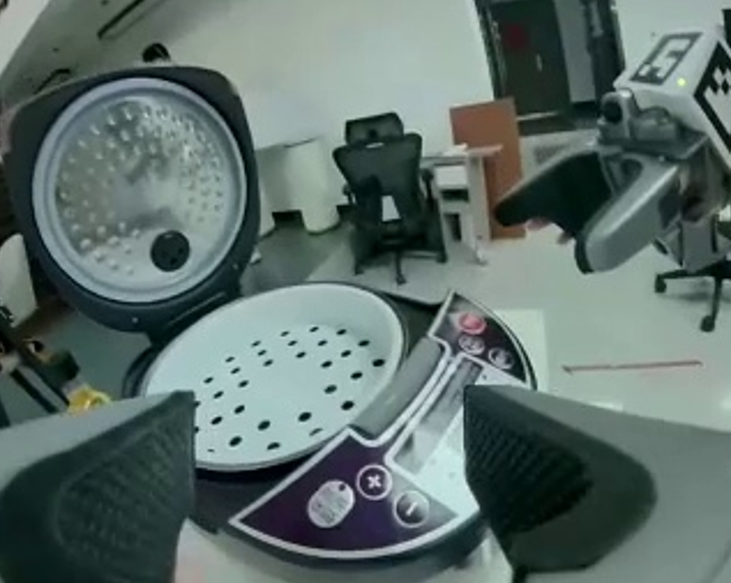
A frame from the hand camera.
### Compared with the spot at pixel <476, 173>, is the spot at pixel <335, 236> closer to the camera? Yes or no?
No

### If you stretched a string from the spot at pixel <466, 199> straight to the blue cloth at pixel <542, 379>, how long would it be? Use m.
This photo doesn't show any blue cloth.

